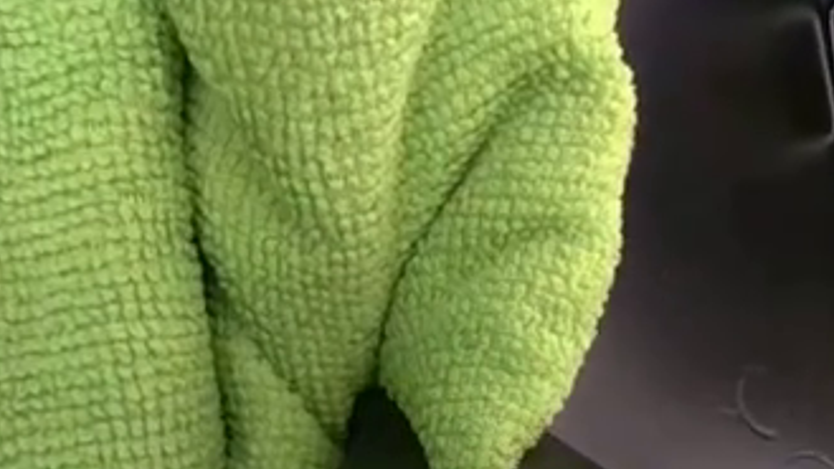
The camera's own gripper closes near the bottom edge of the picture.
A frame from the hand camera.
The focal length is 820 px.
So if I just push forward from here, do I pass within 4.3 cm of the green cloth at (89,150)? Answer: No
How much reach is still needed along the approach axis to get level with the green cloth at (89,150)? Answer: About 1.0 cm
